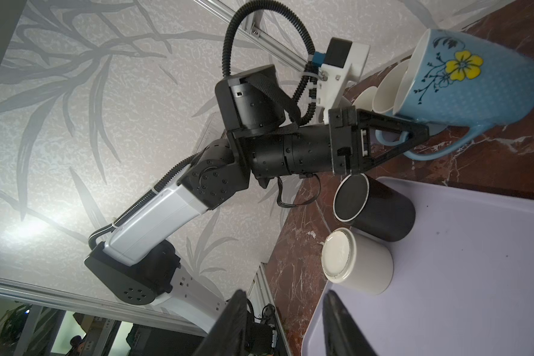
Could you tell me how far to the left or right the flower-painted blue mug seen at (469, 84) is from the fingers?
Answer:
right by 172 millimetres
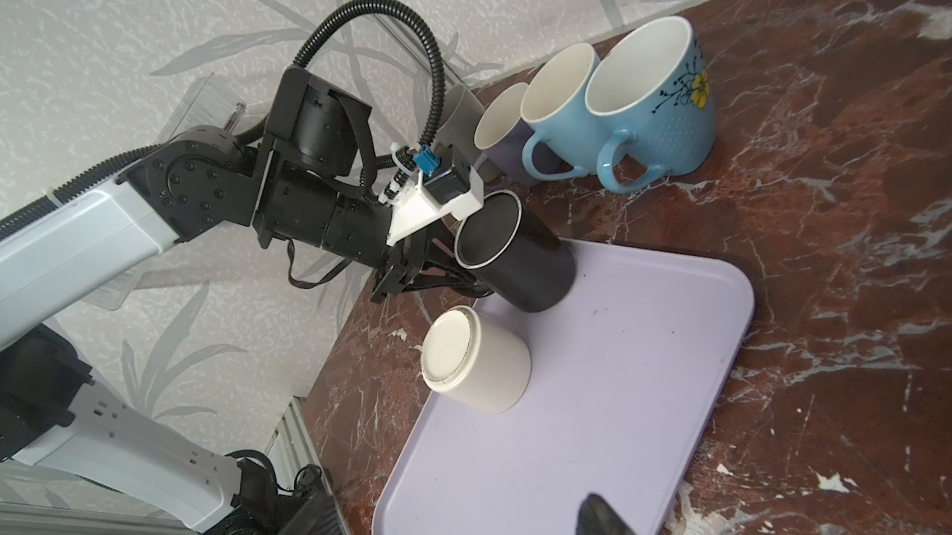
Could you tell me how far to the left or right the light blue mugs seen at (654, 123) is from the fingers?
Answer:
right by 162 millimetres
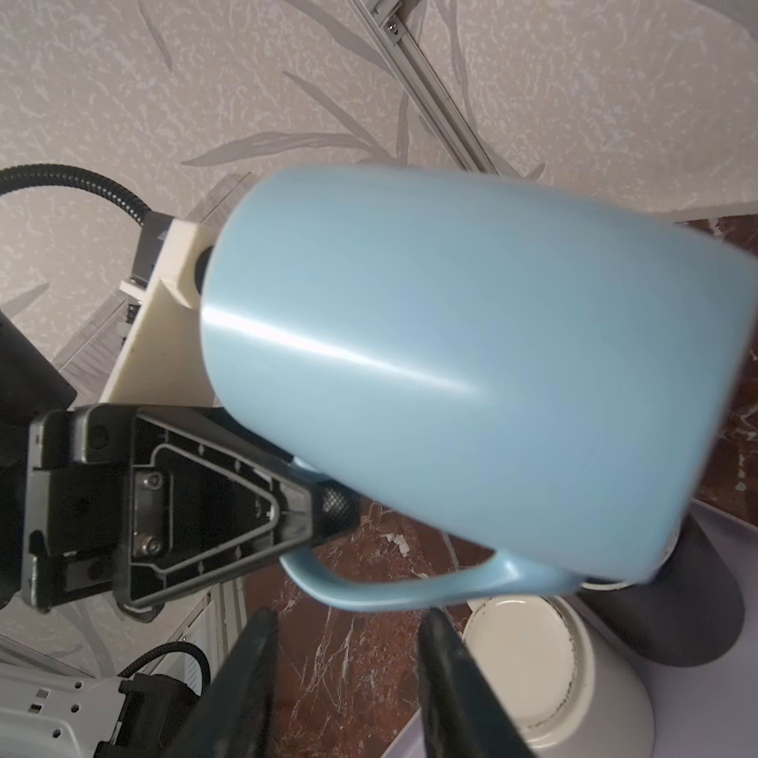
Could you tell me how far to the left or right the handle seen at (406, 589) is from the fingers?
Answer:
right by 19 millimetres
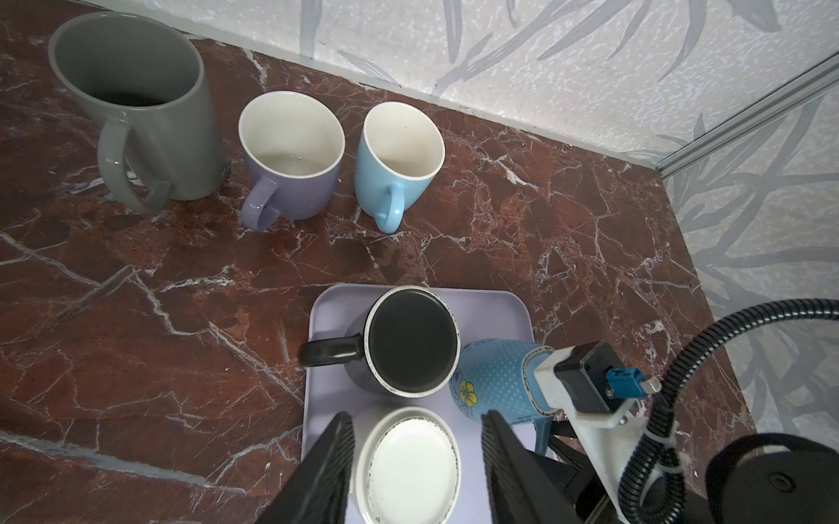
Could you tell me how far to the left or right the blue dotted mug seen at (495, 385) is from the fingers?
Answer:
right by 73 millimetres
